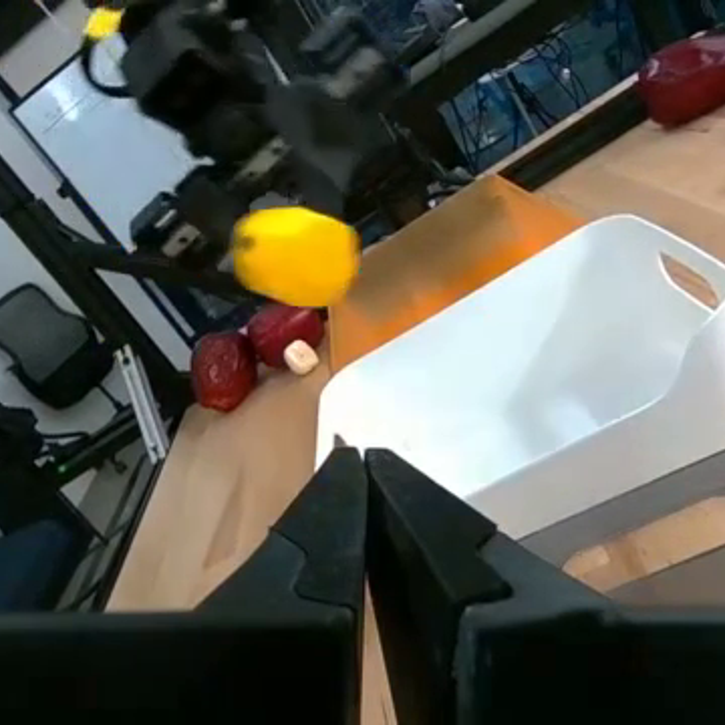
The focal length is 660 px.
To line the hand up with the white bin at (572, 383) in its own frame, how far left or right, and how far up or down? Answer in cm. right 14.2 centimetres / down 9.2 centimetres
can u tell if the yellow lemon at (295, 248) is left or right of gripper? left
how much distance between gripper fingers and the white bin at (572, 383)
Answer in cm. about 31.5 centimetres
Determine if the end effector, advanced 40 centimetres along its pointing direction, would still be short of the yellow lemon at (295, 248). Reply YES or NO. NO
